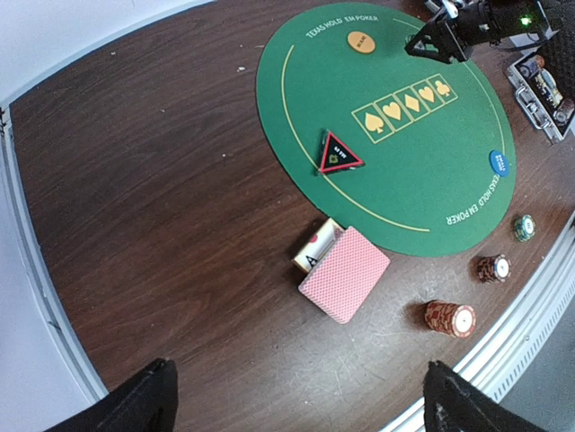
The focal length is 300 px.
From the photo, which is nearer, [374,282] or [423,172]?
[374,282]

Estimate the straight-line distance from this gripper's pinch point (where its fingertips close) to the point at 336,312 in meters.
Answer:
0.229

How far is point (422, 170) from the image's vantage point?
16.09 inches

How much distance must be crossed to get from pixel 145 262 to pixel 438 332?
1.275 ft

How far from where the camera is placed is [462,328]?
1.019ft

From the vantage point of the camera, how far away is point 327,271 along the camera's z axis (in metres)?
0.320

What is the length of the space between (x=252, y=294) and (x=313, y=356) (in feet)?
0.339

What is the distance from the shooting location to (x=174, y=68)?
37.5cm

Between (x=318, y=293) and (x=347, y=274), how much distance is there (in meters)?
0.038

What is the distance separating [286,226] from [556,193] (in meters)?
0.583

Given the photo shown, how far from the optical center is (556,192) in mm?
477

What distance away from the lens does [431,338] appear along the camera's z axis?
36.4cm

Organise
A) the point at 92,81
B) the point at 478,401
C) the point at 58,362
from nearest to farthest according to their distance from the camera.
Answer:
the point at 478,401, the point at 58,362, the point at 92,81

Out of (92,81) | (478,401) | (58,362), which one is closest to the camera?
(478,401)

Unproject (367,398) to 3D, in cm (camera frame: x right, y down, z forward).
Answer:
(9.2, 21.9, 33.4)

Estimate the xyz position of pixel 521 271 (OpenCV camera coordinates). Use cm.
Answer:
(38.8, 7.9, 41.6)

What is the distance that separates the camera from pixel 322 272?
1.048 ft

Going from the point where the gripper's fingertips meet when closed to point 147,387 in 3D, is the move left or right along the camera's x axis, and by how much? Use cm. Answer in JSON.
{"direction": "left", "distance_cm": 4.5}

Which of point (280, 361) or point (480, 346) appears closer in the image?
point (280, 361)

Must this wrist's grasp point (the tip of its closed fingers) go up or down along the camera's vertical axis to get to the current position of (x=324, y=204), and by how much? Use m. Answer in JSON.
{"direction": "up", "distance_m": 0.078}

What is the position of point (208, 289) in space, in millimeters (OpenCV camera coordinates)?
(-98, 73, 329)

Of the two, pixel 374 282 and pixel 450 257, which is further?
pixel 450 257

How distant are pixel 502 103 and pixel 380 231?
42.5cm

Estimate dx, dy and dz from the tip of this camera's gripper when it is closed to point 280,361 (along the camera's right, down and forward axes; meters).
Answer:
(-0.018, 0.104, 0.233)

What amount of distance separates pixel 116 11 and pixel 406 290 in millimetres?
616

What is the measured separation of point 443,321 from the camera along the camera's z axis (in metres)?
0.326

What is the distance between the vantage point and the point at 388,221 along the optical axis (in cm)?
38.2
